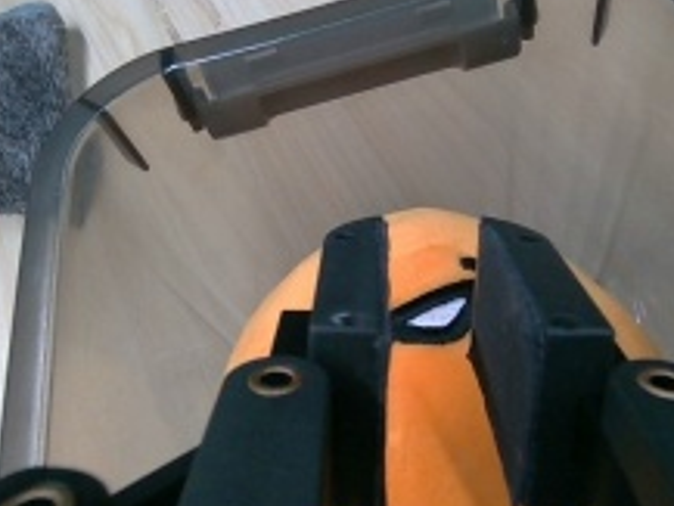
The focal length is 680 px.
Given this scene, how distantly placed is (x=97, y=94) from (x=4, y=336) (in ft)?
0.561

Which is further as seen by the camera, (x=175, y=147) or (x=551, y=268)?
(x=175, y=147)

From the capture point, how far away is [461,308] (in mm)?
130

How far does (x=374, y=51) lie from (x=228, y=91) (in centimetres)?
4.1

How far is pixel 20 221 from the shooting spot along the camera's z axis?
33.2cm

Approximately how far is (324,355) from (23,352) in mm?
89

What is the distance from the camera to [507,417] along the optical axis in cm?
8.3

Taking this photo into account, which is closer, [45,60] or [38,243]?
[38,243]

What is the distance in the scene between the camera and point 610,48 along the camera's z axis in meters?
0.173

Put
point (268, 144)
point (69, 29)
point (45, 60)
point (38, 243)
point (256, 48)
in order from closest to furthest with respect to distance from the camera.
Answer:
point (38, 243) < point (256, 48) < point (268, 144) < point (45, 60) < point (69, 29)

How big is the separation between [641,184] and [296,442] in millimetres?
165

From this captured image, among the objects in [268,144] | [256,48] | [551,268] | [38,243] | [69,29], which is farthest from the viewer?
[69,29]

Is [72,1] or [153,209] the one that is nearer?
[153,209]

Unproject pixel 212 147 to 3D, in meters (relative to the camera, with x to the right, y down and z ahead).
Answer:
(-0.035, -0.030, 0.193)

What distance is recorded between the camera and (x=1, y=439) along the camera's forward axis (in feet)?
0.425

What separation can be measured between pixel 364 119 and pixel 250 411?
14.5 centimetres

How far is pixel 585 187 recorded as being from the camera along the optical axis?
214mm

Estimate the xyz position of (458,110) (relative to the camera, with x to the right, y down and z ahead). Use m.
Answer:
(0.037, -0.043, 0.200)

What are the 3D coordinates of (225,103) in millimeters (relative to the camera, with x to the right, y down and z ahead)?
(-30, -41, 185)

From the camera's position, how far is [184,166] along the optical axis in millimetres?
193

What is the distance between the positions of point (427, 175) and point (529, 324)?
148 mm

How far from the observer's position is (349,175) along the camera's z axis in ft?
0.705

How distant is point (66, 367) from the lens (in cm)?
14.0
